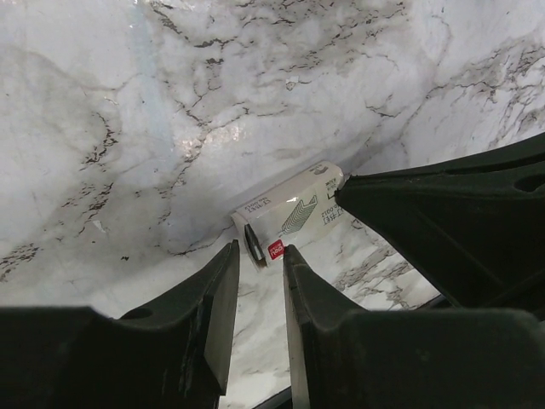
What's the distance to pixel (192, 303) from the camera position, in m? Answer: Looks like 0.081 m.
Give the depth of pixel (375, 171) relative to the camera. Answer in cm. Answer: 20.4 cm.
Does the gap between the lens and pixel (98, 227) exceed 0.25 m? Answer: No.
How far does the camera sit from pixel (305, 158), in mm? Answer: Close to 173 mm.
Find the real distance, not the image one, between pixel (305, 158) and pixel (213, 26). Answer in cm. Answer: That's roughly 7.5 cm.
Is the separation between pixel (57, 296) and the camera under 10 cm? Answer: No.
